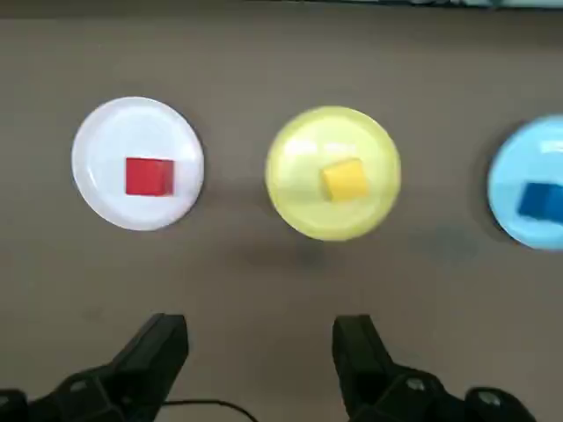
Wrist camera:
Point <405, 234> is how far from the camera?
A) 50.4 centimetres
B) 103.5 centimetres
A)
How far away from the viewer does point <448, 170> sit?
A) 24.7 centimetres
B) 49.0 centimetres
B)
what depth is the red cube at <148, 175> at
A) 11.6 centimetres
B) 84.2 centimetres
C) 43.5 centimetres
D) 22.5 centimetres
C)
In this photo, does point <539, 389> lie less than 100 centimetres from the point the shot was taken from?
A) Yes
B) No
A)
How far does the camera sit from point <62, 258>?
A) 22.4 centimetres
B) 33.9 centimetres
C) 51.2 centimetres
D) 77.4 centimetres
C)
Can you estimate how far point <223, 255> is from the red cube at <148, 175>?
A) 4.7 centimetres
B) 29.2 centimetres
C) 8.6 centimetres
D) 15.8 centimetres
D)
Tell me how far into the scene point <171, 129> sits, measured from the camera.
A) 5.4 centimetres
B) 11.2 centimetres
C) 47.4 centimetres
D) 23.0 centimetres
C)
